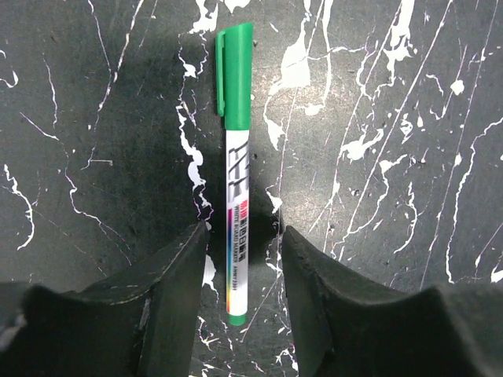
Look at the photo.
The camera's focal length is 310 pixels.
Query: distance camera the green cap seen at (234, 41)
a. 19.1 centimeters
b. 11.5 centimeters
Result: b.
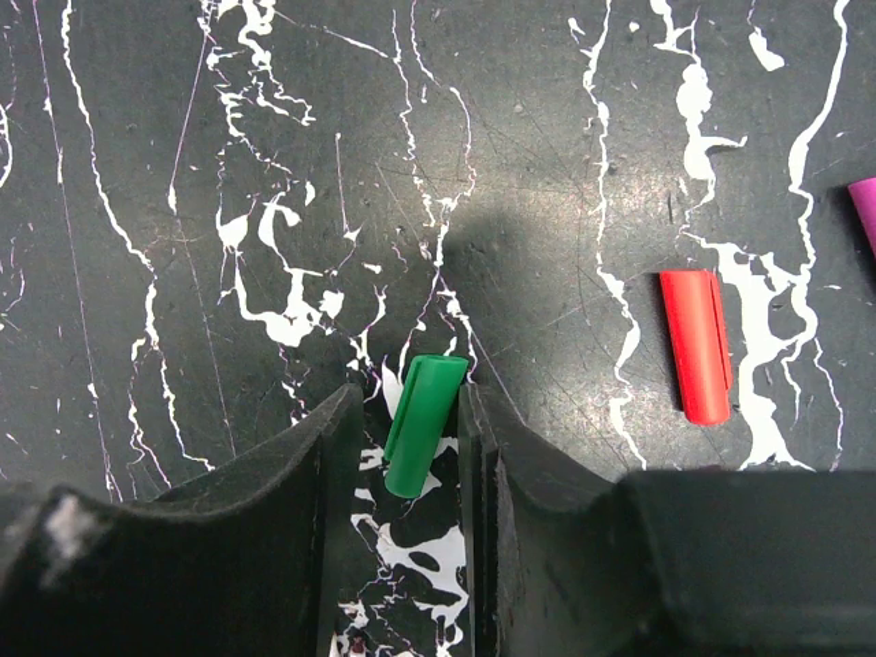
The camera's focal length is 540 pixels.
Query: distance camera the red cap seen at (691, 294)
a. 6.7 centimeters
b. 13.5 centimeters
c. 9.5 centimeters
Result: b.
